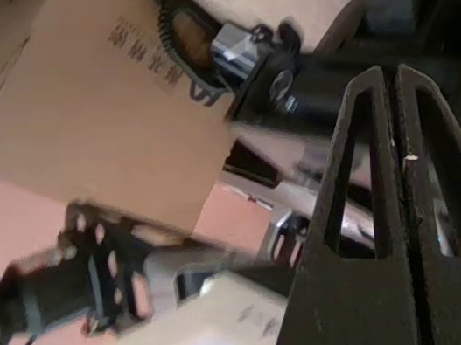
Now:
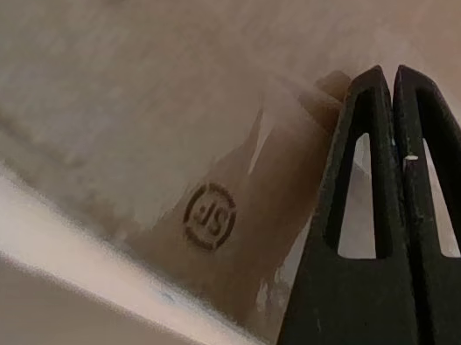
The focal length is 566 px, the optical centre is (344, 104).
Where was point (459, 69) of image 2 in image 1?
out of view
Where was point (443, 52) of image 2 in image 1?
out of view
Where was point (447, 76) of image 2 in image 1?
out of view
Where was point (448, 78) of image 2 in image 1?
out of view
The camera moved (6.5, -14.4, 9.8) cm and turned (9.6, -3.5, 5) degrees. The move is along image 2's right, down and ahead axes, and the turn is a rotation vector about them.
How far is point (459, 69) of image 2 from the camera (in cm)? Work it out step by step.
Match in image 1: out of view, so can't triangulate
Estimated depth: about 17.0 cm
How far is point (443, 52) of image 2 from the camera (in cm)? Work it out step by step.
Match in image 1: out of view, so can't triangulate
Estimated depth: about 16.4 cm
